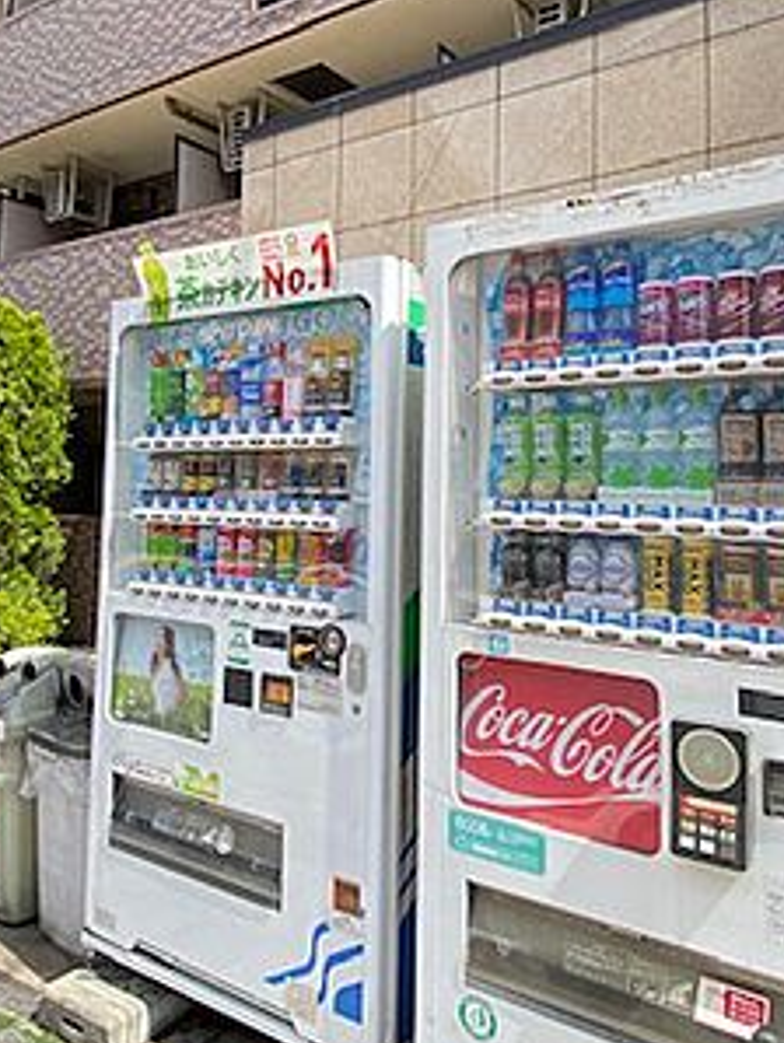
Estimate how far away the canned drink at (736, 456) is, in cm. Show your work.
Endpoints: (738, 392), (738, 506)
Actual span ~ 27.4 cm
Span in the image = 506 - 392 = 114 px
Focal length ~ 940 px
Depth = focal length * actual span / span in the image = 940 * 27.4 / 114 = 225.9 cm
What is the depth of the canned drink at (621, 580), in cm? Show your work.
Endpoints: (620, 537), (617, 613)
Actual span ~ 19.4 cm
Span in the image = sqrt((620 - 617)**2 + (613 - 537)**2) = 76 px
Depth = focal length * actual span / span in the image = 940 * 19.4 / 76 = 239.9 cm
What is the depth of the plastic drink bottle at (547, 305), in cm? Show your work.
Endpoints: (551, 251), (550, 359)
Actual span ~ 29.7 cm
Span in the image = sqrt((551 - 550)**2 + (359 - 251)**2) = 108 px
Depth = focal length * actual span / span in the image = 940 * 29.7 / 108 = 258.5 cm
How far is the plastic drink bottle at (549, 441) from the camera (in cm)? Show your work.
Endpoints: (548, 396), (546, 499)
Actual span ~ 28.6 cm
Span in the image = sqrt((548 - 546)**2 + (499 - 396)**2) = 103 px
Depth = focal length * actual span / span in the image = 940 * 28.6 / 103 = 261.0 cm
